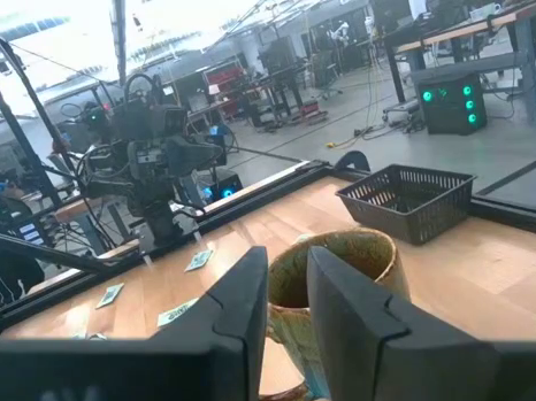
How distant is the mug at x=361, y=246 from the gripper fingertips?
198 mm
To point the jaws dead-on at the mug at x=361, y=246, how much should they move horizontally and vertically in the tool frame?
right 75 mm, then down 79 mm
